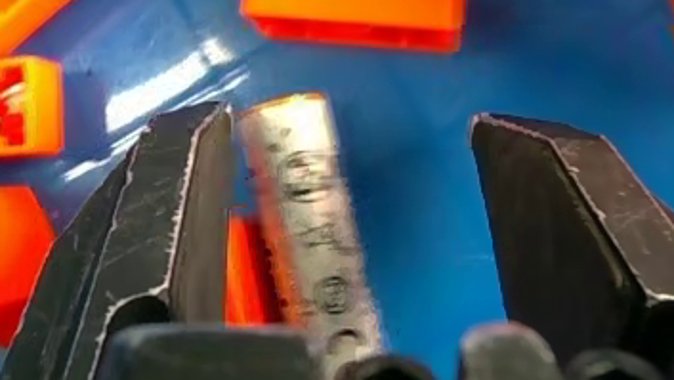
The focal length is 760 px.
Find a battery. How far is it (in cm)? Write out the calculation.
Pixel: (312, 222)
Endpoints: (270, 251), (355, 231)
Span in pixels = √((355 - 270)² + (251 - 231)²) = 87 px
True span ≈ 1.2 cm
Distance = focal length · true span / span in pixels = 760 · 1.2 / 87 = 10.5 cm
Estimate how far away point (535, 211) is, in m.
0.088
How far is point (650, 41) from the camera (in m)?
0.109
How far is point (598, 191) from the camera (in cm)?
7.6
